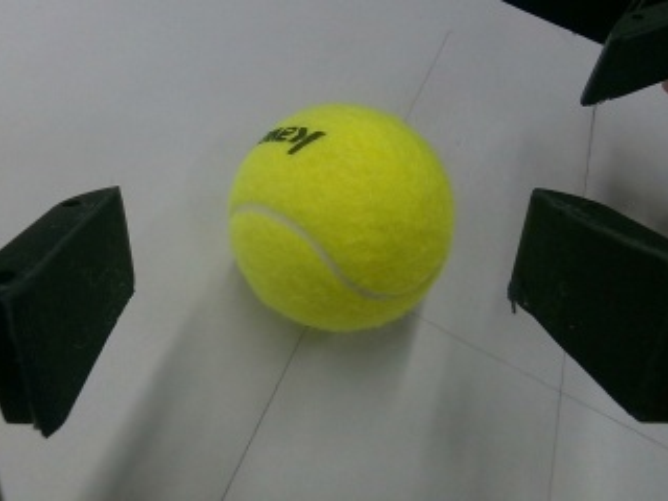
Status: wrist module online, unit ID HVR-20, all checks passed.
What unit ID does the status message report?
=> The reported unit ID is HVR-20.
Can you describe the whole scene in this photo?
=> A bright yellow tennis ball with dark lettering and a pale curved seam rests on a whitish surface marked with thin lines. Dark gripper fingers reach in from the left and right sides, with another dark part at the top right. Soft shadows fall across the surface.
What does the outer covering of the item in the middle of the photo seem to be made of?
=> It seems to be made of fuzzy felt.
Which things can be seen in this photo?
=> A yellow tennis ball, dark gripper fingers and a pale surface with thin lines can be seen.
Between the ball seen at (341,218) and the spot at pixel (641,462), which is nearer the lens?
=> ball seen at (341,218)
